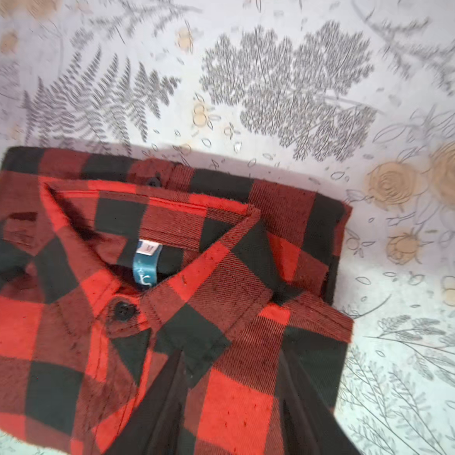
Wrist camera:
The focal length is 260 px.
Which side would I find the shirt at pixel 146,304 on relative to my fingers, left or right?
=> Left!
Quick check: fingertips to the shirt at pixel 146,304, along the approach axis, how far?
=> 5.4 centimeters more.
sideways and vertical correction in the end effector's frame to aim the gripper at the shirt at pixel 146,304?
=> Move the gripper 4.8 centimeters left and 2.4 centimeters down.
